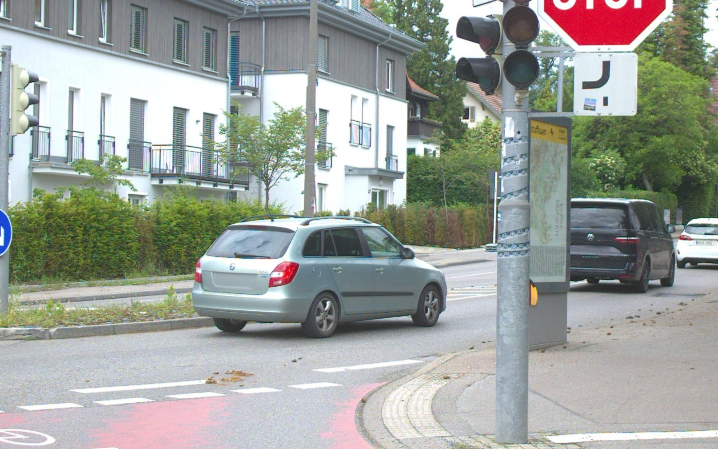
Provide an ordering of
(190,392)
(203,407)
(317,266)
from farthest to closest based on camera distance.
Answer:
(317,266)
(190,392)
(203,407)

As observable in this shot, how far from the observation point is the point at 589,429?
10.8 m

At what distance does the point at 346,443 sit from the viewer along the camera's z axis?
1051cm

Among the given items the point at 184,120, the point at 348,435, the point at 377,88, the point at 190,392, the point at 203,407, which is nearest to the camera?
the point at 348,435

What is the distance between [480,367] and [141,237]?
861 inches

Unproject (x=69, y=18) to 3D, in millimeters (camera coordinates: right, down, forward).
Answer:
(-8543, -6035, 44952)

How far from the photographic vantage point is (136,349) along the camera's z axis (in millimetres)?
16959

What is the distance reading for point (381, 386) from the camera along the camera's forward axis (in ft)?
45.8

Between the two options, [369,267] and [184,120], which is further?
[184,120]

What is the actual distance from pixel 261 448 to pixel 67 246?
2455 cm

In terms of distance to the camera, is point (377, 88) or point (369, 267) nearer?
point (369, 267)

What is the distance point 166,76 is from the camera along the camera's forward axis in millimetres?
50155

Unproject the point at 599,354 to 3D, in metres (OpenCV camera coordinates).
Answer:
(2.54, 1.37, 16.11)

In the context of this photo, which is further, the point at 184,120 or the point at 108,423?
the point at 184,120

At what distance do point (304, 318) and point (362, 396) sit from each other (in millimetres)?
5068

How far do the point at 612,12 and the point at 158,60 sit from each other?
132ft

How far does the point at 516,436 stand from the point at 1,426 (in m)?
3.64

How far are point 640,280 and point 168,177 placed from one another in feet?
78.5

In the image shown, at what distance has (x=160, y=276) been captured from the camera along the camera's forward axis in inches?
1425

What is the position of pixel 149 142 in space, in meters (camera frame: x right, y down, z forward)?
(-6.82, -2.63, 49.40)

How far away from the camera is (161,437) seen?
34.5ft

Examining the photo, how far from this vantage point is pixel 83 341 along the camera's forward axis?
712 inches

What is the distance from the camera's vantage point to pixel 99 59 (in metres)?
46.4
